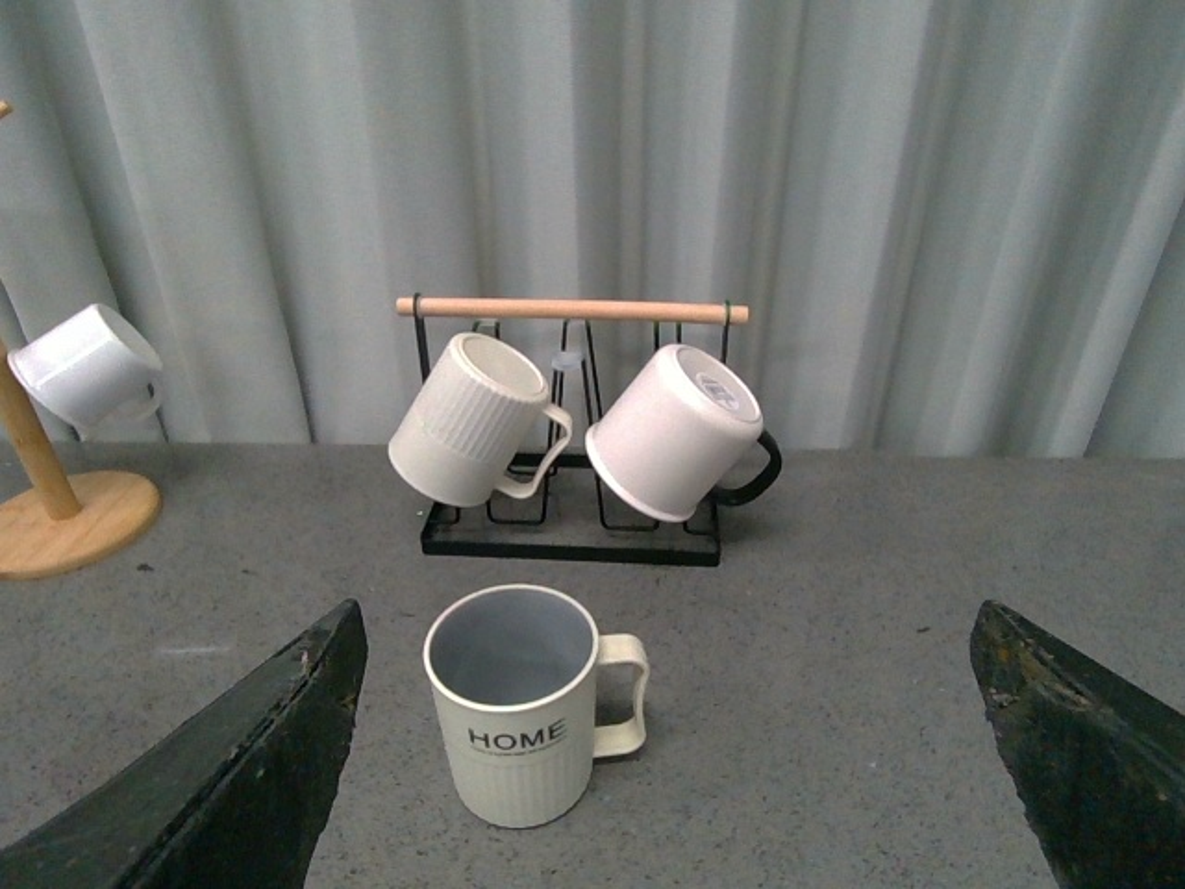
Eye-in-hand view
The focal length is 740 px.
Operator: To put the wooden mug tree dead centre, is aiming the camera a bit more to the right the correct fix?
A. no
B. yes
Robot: A.
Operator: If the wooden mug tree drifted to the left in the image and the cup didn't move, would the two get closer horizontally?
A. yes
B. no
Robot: B.
